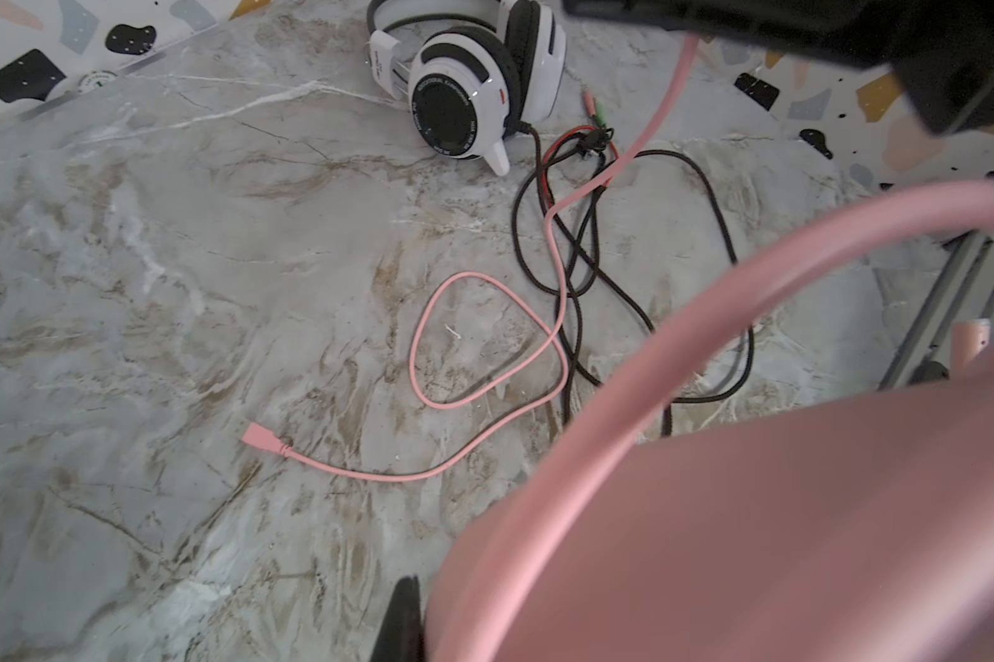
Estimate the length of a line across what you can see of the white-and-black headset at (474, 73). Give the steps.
Physical size ≈ 18.4 cm
Edges: (369, 37), (555, 101)
Size in the image = √((555 - 369)² + (101 - 37)²) = 197 px
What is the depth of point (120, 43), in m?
0.427
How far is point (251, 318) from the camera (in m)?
0.347
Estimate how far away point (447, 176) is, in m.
0.420
